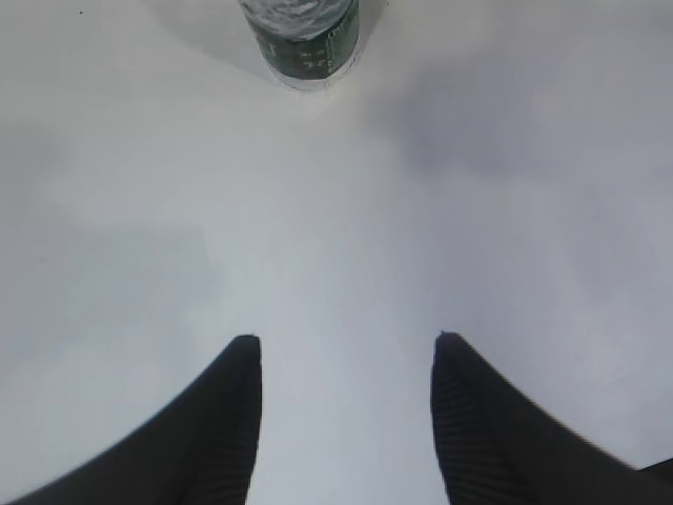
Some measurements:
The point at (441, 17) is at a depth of 33 cm.
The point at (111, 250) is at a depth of 33 cm.
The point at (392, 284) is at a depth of 31 cm.
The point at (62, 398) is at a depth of 32 cm.
